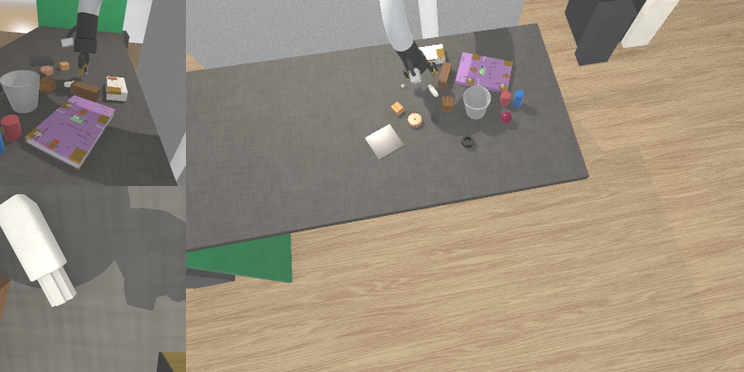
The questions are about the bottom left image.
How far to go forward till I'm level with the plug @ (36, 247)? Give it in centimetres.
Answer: 3.1
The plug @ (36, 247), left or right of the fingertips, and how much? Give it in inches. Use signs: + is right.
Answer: -0.5
